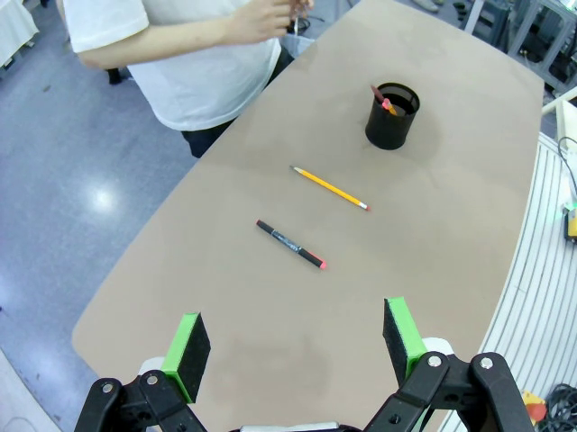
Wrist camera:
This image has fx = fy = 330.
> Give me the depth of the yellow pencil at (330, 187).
~56.2 cm
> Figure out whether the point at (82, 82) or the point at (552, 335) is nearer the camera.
the point at (552, 335)
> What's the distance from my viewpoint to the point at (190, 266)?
~52.0 cm
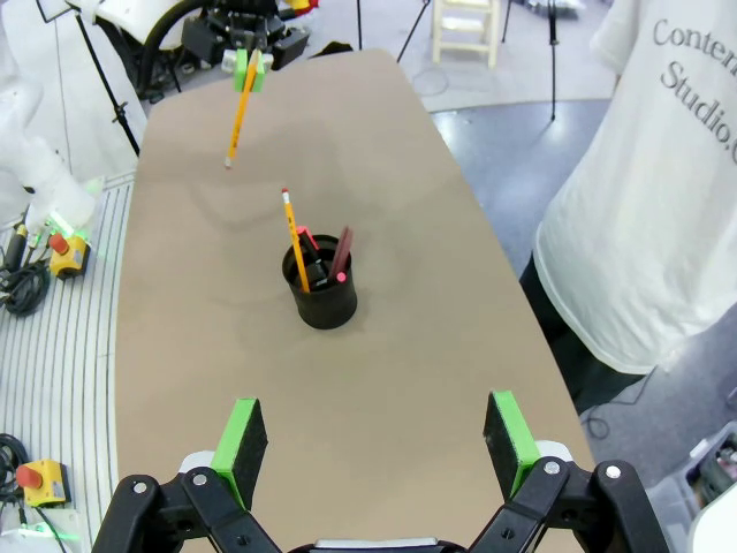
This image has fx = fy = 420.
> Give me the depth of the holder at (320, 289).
~50.3 cm
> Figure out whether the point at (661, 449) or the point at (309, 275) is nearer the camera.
the point at (309, 275)
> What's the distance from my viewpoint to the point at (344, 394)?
~50.2 cm
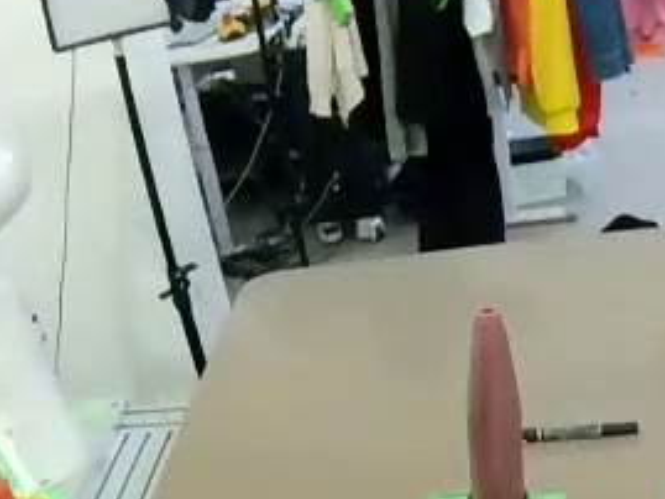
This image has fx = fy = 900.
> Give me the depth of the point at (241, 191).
~372.2 cm
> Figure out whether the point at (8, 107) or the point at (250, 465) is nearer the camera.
the point at (250, 465)
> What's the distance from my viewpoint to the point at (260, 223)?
~356.4 cm
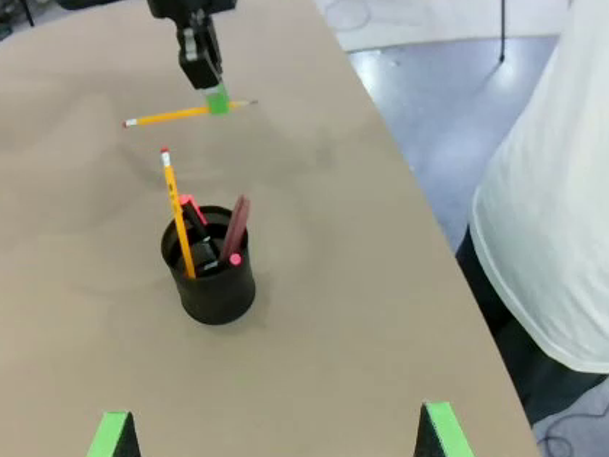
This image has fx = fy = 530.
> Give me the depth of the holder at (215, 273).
~48.9 cm
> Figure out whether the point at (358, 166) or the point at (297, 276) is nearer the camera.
the point at (297, 276)
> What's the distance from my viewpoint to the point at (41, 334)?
~52.6 cm
